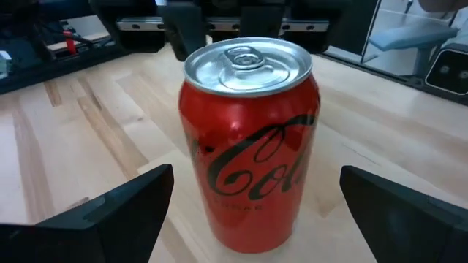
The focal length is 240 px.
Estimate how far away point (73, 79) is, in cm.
37.6
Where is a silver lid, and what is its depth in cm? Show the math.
Position in the image: (244, 66)
Opposite edges: (184, 67), (311, 67)
Size in pixels = 311 - 184 = 127 px
True size ≈ 5.3 cm
Distance from the camera = focal length * true size / size in pixels = 240 * 5.3 / 127 = 10.0 cm
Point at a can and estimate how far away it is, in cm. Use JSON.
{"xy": [249, 98], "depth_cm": 9.0}
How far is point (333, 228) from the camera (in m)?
0.170
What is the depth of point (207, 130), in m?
0.096
